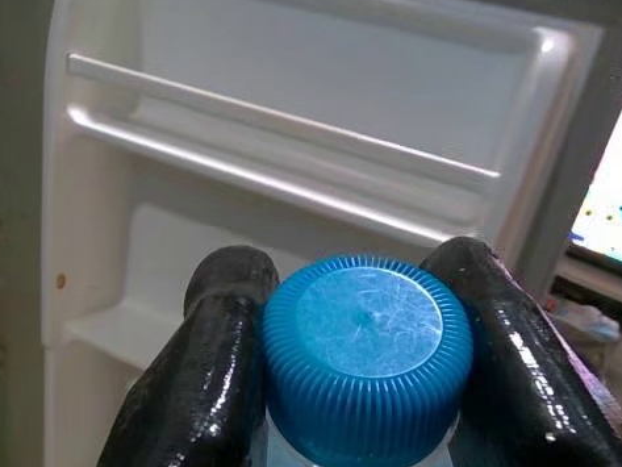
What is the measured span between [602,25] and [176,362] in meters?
0.342

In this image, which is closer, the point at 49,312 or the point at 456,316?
the point at 456,316

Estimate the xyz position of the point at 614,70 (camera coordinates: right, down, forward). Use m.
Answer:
(0.180, -0.097, 0.315)

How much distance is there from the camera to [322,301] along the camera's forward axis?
0.075 meters

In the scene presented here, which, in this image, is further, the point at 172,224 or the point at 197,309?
the point at 172,224

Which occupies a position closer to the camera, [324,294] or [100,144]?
[324,294]

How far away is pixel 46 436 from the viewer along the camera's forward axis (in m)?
0.530

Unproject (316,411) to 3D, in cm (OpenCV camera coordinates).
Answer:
(0.1, 2.2, 6.6)

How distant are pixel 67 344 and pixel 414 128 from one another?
14.38 inches

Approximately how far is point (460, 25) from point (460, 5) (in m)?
0.012

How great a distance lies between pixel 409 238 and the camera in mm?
352

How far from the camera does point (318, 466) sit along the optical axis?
7.1 cm

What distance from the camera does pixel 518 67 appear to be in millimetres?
326

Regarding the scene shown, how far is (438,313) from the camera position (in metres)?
0.073

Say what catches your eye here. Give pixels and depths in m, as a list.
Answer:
- cap (366, 354): 0.068 m

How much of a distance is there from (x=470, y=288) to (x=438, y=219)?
0.902 feet

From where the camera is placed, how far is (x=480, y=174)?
1.006 feet

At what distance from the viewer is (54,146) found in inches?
16.32
